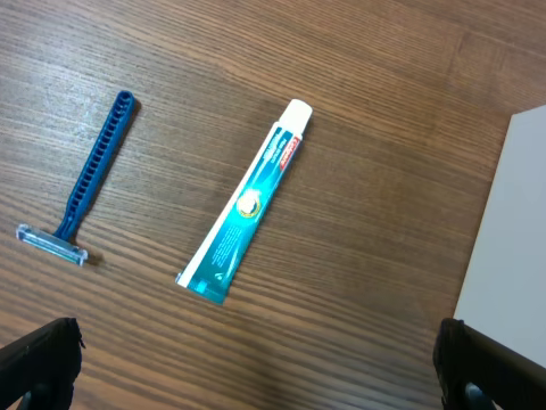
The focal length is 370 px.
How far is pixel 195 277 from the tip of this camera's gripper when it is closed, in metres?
0.16

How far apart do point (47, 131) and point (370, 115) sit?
0.22 meters

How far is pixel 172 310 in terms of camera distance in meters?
0.25

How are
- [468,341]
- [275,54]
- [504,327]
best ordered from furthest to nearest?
[275,54], [504,327], [468,341]

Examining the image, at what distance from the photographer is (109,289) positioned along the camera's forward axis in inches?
9.45

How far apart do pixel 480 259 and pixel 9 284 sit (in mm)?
322

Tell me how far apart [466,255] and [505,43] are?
0.542 feet

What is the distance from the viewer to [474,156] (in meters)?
0.28

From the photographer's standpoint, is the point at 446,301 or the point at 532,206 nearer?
the point at 532,206

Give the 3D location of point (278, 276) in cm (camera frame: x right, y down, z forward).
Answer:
(0.3, 5.0, 25.8)

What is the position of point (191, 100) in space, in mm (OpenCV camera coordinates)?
(-56, -71, 250)

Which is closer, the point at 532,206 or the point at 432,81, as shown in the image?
the point at 532,206

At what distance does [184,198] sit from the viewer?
0.814 ft

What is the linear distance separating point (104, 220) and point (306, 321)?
0.15 metres

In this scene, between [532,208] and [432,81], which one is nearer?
[532,208]

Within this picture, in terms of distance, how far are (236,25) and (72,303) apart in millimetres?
218

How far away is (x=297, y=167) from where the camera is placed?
261 millimetres

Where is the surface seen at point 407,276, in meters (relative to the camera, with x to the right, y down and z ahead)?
(0.098, 0.052, 0.273)

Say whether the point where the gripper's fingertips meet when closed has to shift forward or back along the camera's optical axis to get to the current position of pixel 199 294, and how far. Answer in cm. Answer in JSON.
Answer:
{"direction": "forward", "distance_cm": 15.4}

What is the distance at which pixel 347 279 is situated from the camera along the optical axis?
265 millimetres

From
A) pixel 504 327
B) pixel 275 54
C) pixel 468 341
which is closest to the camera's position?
pixel 468 341

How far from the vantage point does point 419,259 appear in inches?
10.79

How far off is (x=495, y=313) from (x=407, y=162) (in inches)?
4.52

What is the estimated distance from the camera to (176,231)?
24.7 centimetres

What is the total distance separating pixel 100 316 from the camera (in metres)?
0.24

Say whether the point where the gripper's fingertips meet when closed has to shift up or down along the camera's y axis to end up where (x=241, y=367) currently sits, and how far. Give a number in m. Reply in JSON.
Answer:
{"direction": "down", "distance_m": 0.078}

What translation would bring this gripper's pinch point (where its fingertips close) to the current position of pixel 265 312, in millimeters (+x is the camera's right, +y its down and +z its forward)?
(-1, 41, 161)
